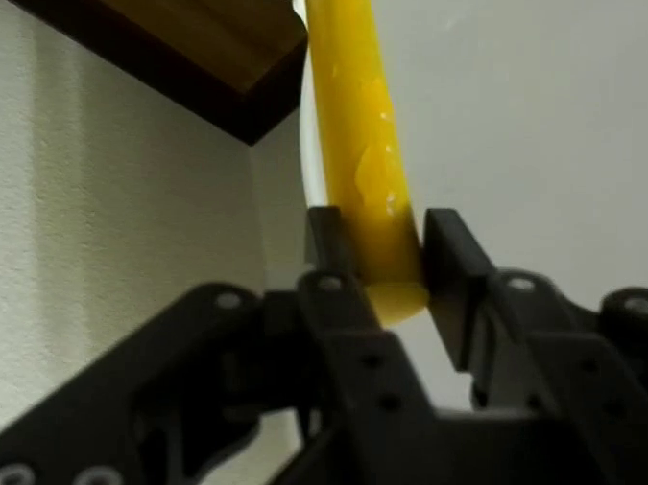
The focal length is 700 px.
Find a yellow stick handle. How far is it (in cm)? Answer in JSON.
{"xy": [363, 169], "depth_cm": 17.4}
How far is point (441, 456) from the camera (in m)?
0.077
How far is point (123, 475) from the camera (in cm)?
8.4
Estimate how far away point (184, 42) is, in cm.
101.1
